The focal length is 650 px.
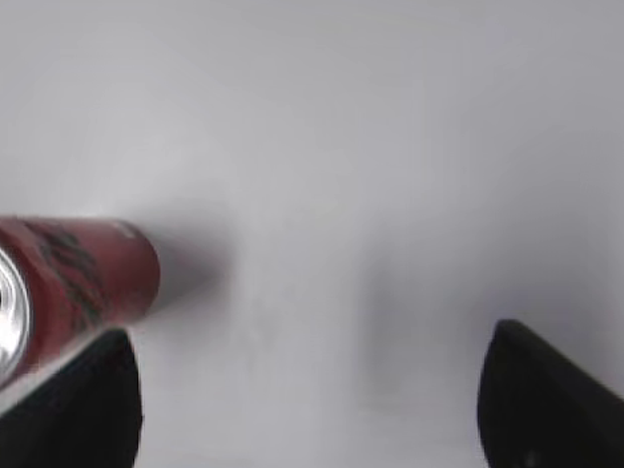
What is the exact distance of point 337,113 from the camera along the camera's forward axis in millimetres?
313

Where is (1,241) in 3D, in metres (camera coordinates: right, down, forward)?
(-0.081, 0.002, 0.172)

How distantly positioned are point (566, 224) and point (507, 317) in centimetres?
5.3

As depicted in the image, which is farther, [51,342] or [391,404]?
[391,404]

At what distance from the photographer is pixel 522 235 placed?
1.029 ft

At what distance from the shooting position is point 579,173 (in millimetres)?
313

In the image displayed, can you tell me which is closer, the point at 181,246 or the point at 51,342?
the point at 51,342

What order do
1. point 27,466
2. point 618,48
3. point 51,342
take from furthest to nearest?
point 618,48, point 51,342, point 27,466

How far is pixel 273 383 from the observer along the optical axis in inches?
12.47

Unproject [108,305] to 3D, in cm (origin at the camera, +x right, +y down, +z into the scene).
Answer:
(-7.1, 2.5, 22.9)

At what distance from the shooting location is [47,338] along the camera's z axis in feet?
0.584

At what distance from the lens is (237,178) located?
0.315 meters

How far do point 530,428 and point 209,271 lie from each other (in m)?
0.234

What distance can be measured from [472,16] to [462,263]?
11.8cm

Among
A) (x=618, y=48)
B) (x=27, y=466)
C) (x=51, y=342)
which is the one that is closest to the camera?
(x=27, y=466)

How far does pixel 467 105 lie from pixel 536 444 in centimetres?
23.9

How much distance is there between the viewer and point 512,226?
0.314 metres

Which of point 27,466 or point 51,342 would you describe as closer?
point 27,466

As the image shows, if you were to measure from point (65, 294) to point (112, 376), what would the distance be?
9.5cm

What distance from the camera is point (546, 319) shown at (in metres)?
0.315

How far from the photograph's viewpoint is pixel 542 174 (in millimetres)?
313

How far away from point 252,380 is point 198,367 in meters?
0.027

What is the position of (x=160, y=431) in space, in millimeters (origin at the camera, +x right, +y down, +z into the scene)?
(-74, 96, 319)
